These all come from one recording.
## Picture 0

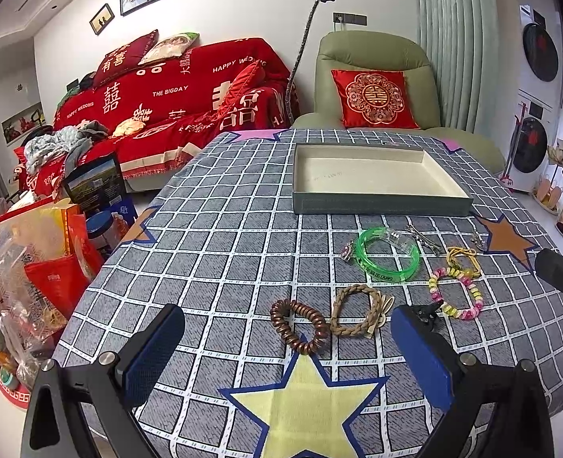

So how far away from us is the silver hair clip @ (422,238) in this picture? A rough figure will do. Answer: 287 millimetres from the camera.
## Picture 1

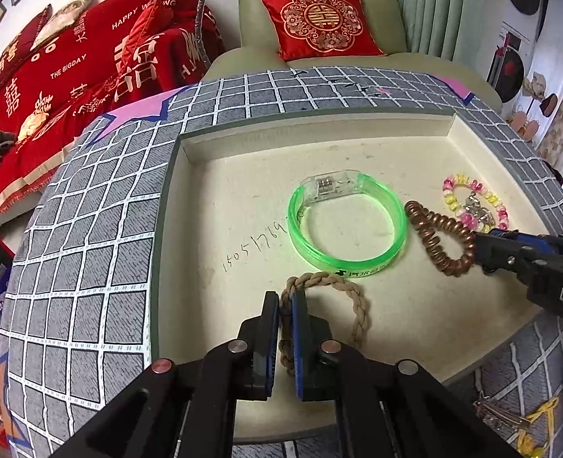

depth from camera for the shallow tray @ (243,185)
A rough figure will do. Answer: Around 187 millimetres.
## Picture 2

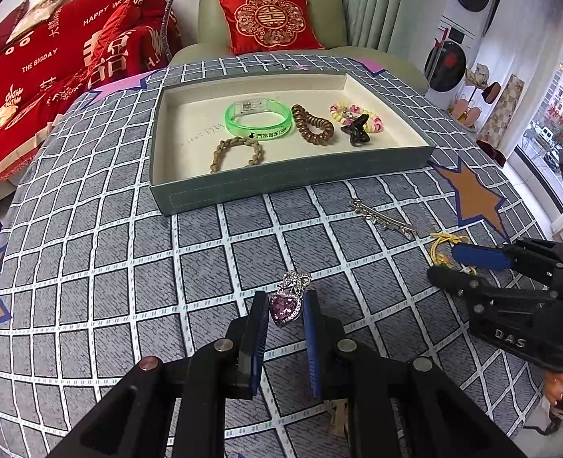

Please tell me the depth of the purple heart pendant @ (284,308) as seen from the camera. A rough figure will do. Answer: Estimated at 119 millimetres.
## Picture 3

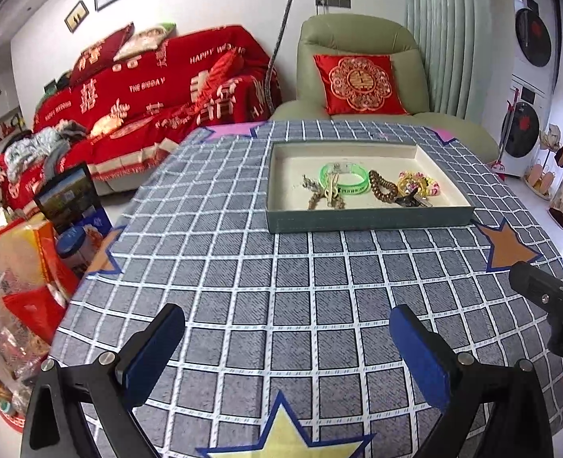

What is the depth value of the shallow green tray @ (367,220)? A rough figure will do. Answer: I'd say 282 millimetres.
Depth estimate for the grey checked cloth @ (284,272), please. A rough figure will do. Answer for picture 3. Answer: 256 millimetres, roughly.
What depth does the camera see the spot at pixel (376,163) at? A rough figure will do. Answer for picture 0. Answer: Somewhere near 470 millimetres.
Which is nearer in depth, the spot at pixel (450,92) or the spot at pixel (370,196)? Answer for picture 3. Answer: The spot at pixel (370,196) is in front.
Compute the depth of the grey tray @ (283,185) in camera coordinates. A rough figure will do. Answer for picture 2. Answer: Looks like 207 millimetres.
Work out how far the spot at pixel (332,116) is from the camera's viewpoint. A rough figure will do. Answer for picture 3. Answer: It's roughly 1054 millimetres from the lens.
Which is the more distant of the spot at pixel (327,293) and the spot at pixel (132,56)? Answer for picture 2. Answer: The spot at pixel (132,56) is deeper.
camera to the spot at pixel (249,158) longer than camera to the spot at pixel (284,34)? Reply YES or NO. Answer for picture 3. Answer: NO.
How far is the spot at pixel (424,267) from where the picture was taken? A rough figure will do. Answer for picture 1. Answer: It's roughly 138 millimetres from the lens.
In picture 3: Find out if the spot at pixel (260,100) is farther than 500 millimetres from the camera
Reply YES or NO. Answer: YES.
